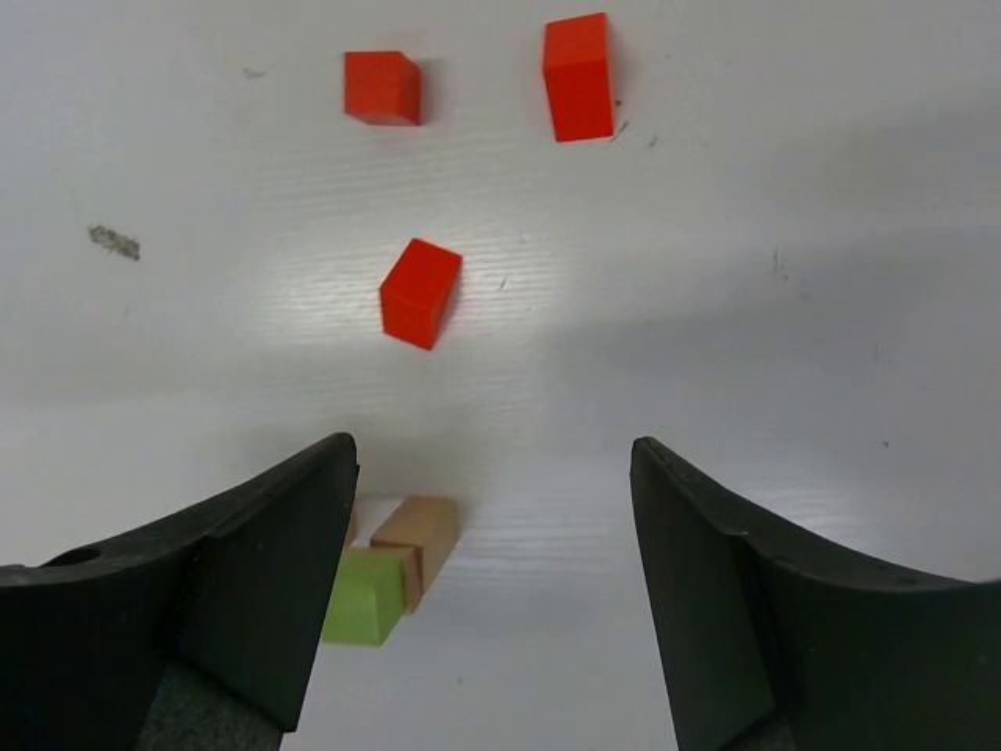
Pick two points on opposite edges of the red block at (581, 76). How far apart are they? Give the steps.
Actual size ≈ 2.5 cm
Edge pixels: (545, 79), (609, 75)
Apparent size = sqrt((609 - 545)^2 + (79 - 75)^2) = 64 px
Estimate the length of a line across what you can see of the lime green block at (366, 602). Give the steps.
Actual size ≈ 3.5 cm
Edge pixels: (358, 644), (377, 551)
Apparent size = sqrt((377 - 358)^2 + (644 - 551)^2) = 95 px
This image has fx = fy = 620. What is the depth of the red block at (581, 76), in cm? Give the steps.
Distance = focal length * actual size / apparent size = 620 * 2.5 / 64 = 24.2 cm
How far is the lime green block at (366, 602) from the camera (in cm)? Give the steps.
Distance = focal length * actual size / apparent size = 620 * 3.5 / 95 = 22.8 cm
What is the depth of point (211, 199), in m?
0.30
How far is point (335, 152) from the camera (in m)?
0.28
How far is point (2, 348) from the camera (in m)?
0.34
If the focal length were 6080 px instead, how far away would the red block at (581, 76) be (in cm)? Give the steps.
Distance = focal length * actual size / apparent size = 6080 * 2.5 / 64 = 237.5 cm
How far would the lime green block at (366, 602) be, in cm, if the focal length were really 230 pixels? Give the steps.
Distance = focal length * actual size / apparent size = 230 * 3.5 / 95 = 8.5 cm
